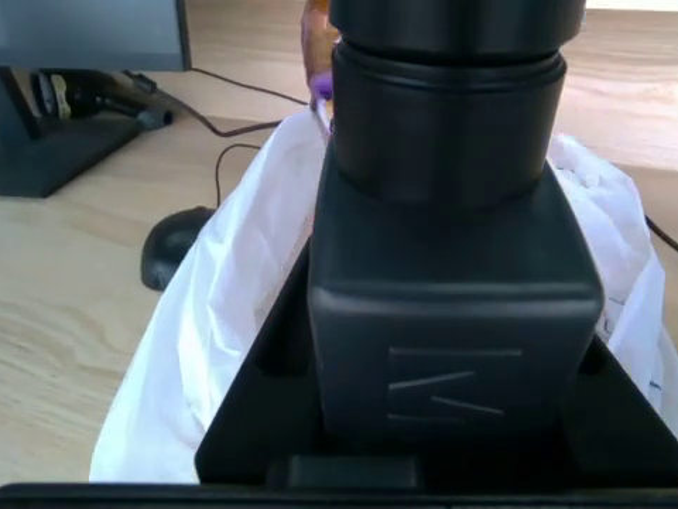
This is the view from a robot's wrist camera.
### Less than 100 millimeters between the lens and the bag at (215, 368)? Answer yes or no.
no

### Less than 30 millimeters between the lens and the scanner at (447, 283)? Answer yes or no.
no

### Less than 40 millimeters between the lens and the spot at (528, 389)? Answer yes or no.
no

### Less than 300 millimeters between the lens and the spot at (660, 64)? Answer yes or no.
no

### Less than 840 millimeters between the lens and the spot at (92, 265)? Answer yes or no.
yes

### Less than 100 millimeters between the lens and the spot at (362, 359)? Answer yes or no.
yes

